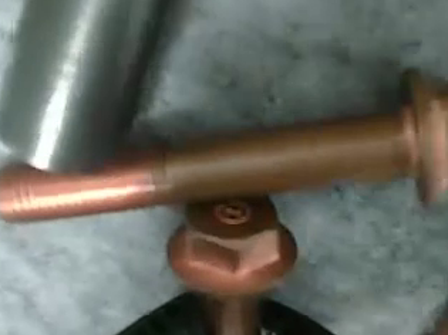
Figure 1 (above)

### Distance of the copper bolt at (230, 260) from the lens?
About 9.3 cm

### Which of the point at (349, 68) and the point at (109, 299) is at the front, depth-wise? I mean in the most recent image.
The point at (349, 68)

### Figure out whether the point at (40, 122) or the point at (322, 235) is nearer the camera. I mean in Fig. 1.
The point at (40, 122)

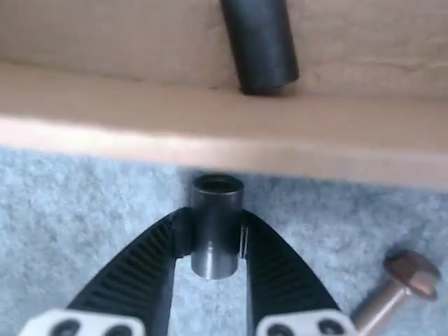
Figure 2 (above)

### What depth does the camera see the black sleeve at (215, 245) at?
About 10.6 cm

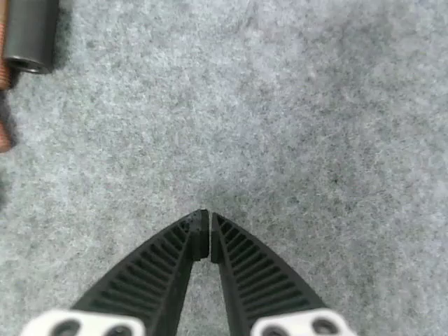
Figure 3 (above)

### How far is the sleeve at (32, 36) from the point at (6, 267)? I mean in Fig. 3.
About 9.7 cm

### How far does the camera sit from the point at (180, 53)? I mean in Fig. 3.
About 14.2 cm

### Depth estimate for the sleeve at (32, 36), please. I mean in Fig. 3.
About 13.1 cm

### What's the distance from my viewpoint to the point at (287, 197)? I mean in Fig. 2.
About 11.9 cm

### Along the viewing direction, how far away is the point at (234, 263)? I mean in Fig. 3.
About 10.3 cm

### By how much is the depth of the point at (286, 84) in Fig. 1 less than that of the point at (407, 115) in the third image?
4.5 cm

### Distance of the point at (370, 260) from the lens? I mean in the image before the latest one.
About 12.6 cm

